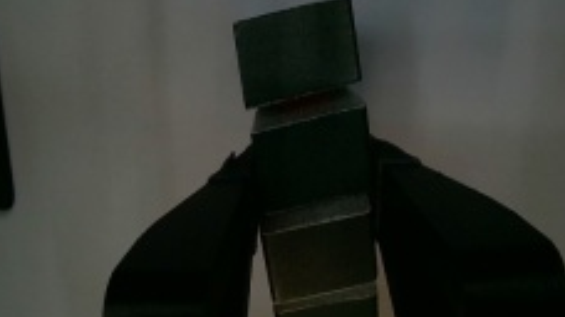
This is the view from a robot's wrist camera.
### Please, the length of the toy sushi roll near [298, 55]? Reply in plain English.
The physical length of the toy sushi roll near [298, 55] comes to roughly 3.5 cm.

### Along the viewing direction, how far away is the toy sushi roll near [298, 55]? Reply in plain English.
Relative to the camera, the toy sushi roll near [298, 55] sits at a depth of 11.6 cm.

